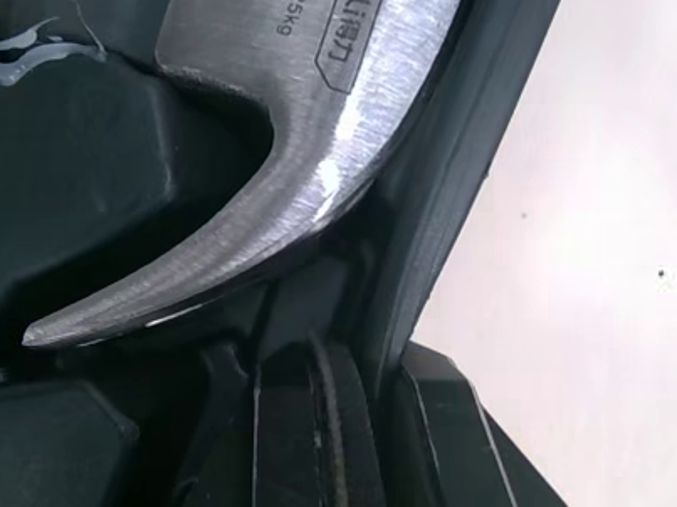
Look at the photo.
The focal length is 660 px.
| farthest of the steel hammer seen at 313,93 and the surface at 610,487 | The surface at 610,487. |
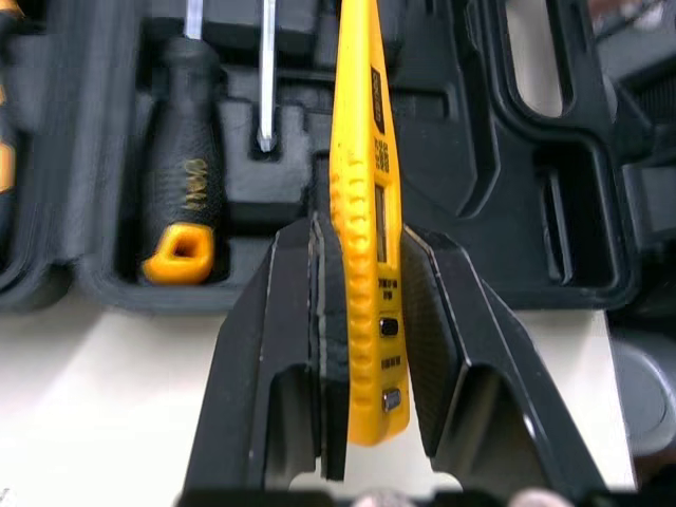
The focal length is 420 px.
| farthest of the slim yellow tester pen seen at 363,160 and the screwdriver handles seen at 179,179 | The screwdriver handles. |
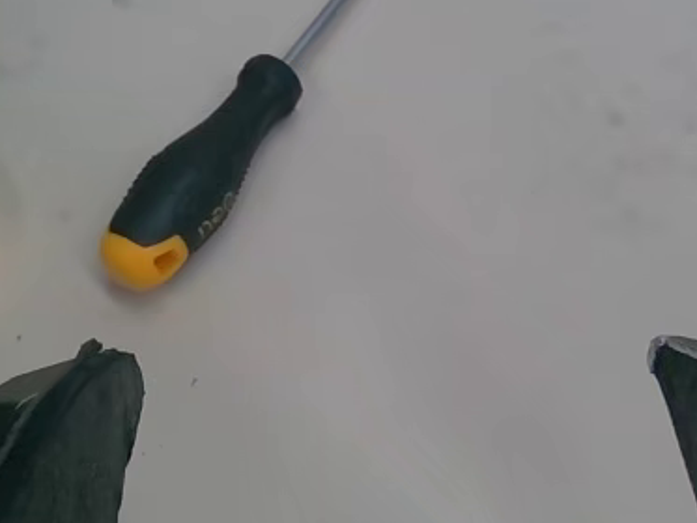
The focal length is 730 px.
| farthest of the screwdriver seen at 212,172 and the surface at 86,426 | The screwdriver seen at 212,172. |
